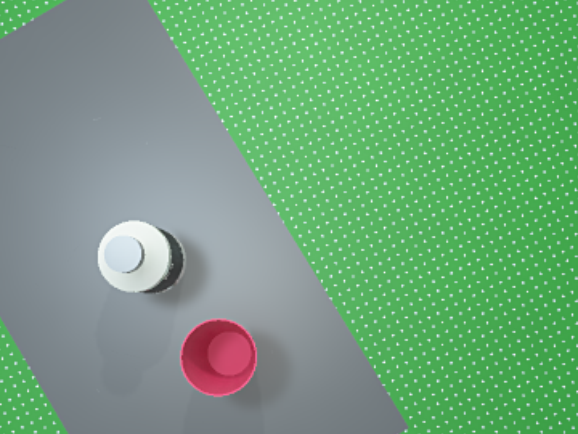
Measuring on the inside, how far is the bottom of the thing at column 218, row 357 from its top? Roughly 2.8 inches.
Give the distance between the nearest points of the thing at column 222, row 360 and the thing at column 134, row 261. Roughly 1.9 inches.
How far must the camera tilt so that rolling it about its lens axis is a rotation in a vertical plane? Roughly 83°.
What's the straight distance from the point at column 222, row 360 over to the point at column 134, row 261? Roughly 6.2 inches.
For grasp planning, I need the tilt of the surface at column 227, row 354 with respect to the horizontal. Roughly 0°.
